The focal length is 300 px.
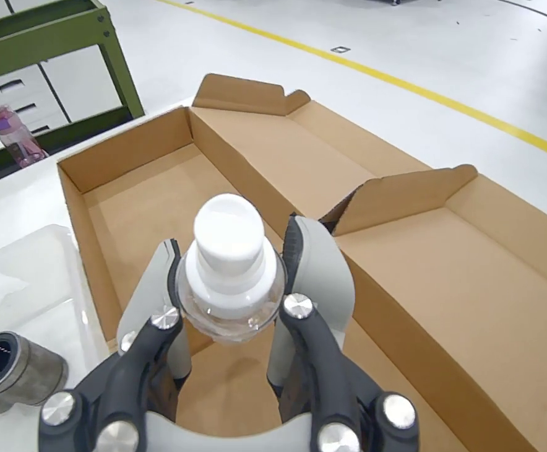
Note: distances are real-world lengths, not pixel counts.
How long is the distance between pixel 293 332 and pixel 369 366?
218 millimetres

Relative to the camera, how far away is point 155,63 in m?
2.482

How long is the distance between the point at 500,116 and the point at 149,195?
1905 millimetres

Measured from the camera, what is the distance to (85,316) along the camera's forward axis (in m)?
0.208

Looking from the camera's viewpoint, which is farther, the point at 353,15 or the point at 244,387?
the point at 353,15

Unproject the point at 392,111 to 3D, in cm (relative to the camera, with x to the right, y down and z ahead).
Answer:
(64.0, -62.1, 169.1)

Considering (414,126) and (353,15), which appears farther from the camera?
(353,15)

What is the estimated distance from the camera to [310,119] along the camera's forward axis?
1.858 feet

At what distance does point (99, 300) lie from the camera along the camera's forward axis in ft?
0.836

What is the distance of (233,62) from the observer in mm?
2325

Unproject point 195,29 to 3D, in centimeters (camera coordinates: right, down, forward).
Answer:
(-81.0, -203.1, 302.3)

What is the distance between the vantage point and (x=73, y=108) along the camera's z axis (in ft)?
5.570

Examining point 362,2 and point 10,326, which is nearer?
point 10,326

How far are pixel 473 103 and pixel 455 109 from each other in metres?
0.148

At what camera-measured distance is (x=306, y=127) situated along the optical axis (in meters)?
0.551

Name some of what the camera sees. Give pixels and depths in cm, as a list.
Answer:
- black-bored metal bearing (8, 368): 20.8 cm

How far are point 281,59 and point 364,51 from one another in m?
0.622

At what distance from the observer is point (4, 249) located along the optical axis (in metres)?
0.252
